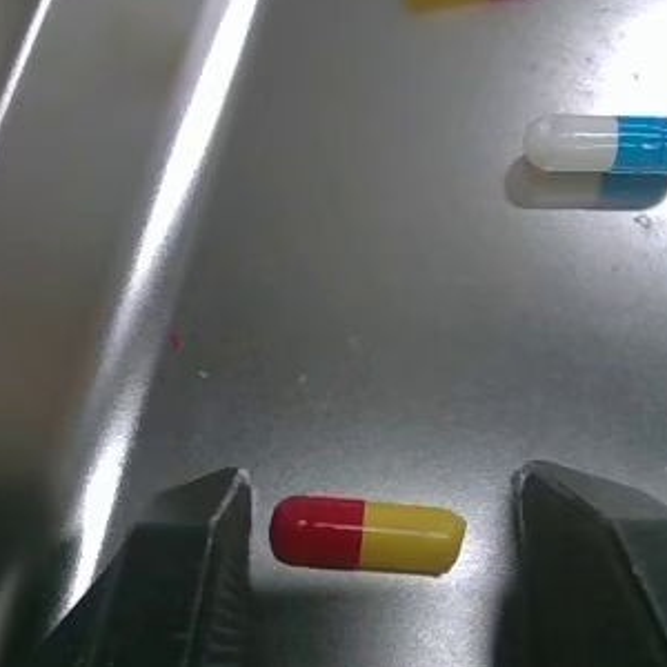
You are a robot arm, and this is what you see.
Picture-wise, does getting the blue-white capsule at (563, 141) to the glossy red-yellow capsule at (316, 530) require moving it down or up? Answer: down
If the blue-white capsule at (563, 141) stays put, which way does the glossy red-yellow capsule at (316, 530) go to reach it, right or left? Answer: right
